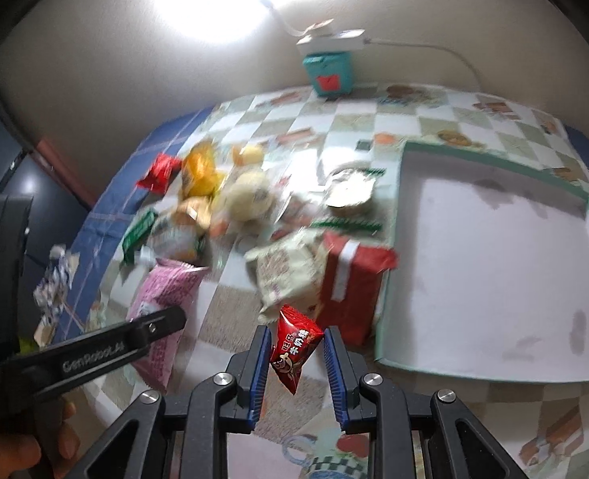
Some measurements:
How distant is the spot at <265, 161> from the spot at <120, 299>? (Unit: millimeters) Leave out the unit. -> 280
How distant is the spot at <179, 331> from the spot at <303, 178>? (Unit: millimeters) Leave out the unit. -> 216
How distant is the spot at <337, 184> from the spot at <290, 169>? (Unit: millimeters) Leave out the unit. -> 88
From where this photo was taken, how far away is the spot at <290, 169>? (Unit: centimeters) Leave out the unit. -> 30.6
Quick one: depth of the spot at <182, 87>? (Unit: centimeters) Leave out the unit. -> 51.5
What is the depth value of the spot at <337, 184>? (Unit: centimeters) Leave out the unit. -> 24.1
